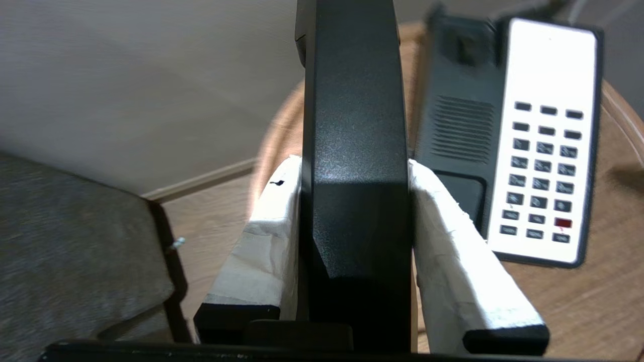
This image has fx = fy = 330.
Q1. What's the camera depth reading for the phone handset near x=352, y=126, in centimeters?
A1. about 10 cm

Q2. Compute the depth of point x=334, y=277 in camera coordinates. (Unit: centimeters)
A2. about 9 cm

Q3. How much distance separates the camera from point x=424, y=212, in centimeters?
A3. about 9 cm

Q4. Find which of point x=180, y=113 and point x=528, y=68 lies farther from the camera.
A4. point x=180, y=113

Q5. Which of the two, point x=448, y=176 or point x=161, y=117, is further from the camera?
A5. point x=161, y=117

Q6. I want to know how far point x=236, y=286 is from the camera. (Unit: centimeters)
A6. about 7 cm

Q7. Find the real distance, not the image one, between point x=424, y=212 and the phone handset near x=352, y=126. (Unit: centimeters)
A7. about 3 cm

